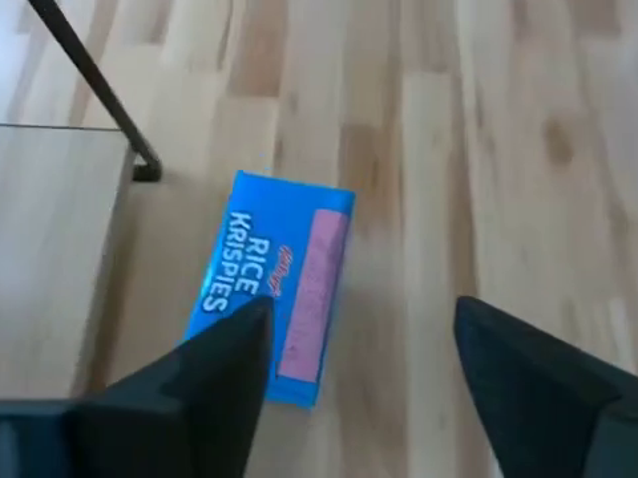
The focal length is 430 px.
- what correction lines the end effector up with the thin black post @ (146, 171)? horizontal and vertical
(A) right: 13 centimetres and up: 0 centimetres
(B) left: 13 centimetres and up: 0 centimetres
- (B) left: 13 centimetres and up: 0 centimetres
